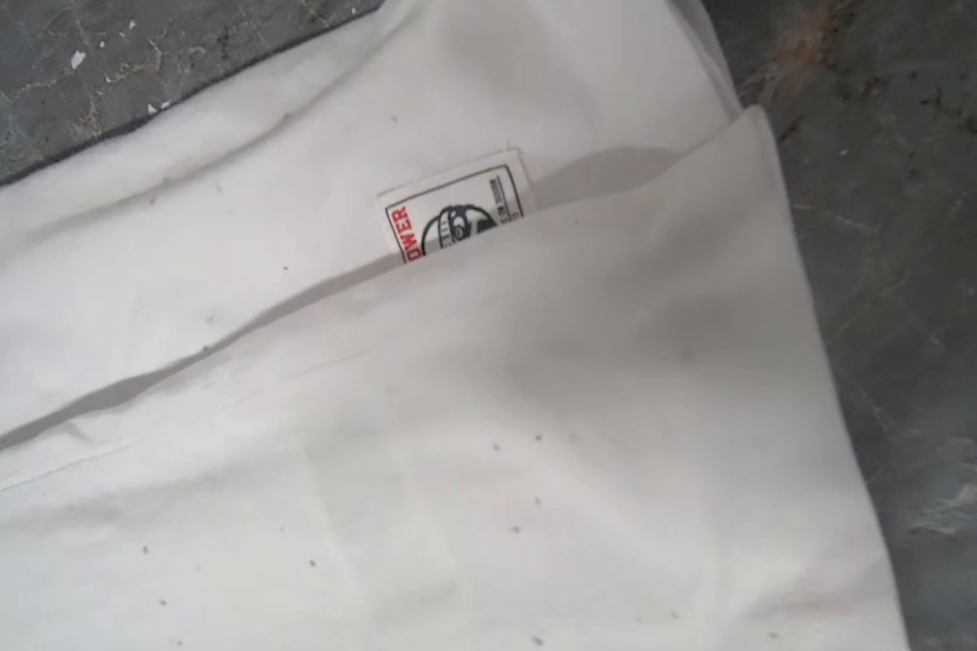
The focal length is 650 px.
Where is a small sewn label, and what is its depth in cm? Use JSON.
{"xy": [444, 210], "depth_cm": 17.7}
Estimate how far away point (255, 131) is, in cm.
20.0
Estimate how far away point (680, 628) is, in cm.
16.7
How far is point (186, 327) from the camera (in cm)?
20.8
